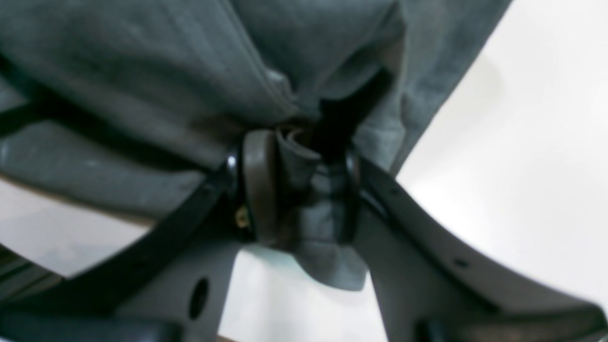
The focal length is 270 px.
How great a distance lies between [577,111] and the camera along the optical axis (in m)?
0.14

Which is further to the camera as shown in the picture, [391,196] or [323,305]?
[323,305]

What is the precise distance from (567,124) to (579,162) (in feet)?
0.07

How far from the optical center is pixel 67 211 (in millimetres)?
119

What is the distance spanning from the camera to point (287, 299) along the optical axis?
0.405 feet

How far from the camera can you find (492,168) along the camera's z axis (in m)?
0.13

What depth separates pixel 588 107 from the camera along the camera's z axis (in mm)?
135

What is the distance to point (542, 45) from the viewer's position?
0.13 m

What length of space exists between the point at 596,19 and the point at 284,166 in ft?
0.58

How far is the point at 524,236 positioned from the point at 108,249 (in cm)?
19.9

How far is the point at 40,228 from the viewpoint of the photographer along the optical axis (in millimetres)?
119

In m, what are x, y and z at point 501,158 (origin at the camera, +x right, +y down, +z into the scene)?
(0.097, -0.006, 0.131)

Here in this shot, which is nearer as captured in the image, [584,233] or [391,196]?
[391,196]

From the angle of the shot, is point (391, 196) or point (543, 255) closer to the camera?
point (391, 196)

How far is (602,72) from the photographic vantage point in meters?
0.14

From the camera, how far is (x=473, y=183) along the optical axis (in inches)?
5.14

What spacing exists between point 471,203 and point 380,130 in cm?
6.8

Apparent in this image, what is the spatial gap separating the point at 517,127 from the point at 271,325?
5.99 inches

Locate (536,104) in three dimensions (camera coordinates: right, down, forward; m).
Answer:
(0.116, -0.033, 0.133)

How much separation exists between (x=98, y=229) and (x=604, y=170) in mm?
247

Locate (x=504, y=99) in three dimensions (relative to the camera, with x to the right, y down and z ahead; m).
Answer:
(0.098, -0.035, 0.132)
